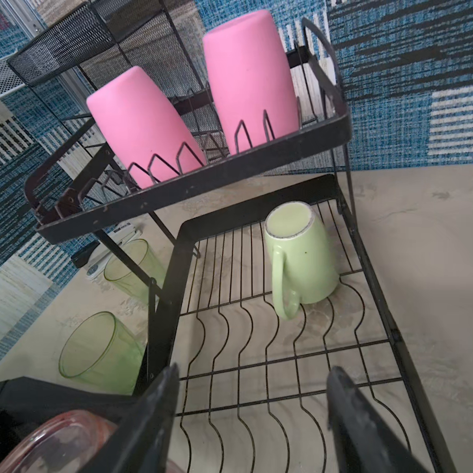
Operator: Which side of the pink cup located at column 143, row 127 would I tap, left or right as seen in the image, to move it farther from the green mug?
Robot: Right.
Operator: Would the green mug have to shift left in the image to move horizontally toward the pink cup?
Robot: Yes.
